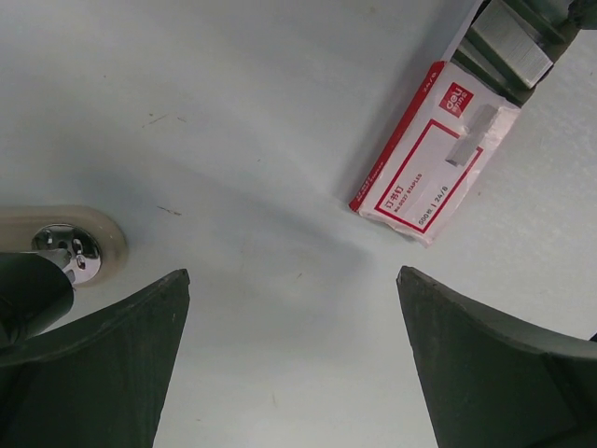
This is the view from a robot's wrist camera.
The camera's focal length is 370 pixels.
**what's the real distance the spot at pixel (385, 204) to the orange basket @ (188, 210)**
I can't see the orange basket here.

**Checking: how far is the spot at pixel (71, 410) from my camera right now?**
Depth: 6.9 cm.

**How far does the camera sit from the spot at pixel (281, 59)?**
The depth is 14.3 cm.

**Find any box. Give the pixel, then the depth in centimetres.**
(434, 154), 15.0 cm

